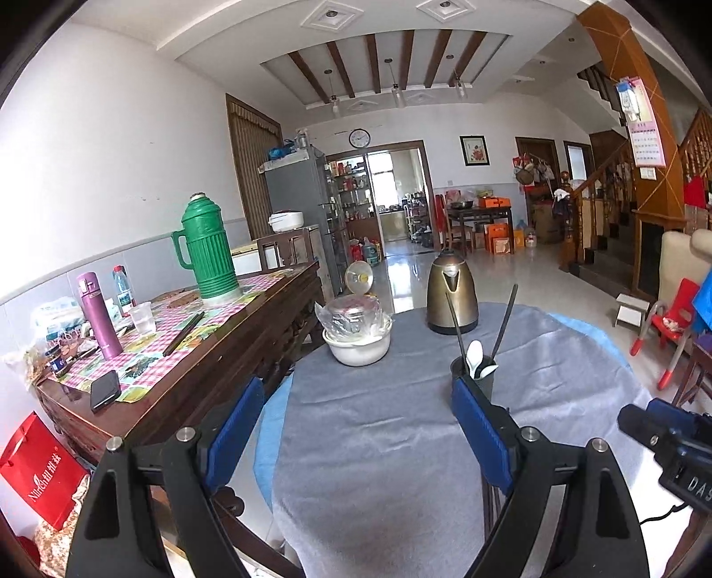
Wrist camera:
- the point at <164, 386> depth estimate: 337 mm
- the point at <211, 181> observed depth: 1902 mm
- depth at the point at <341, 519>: 301 mm
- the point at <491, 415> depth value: 81 mm
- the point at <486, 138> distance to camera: 3836 mm
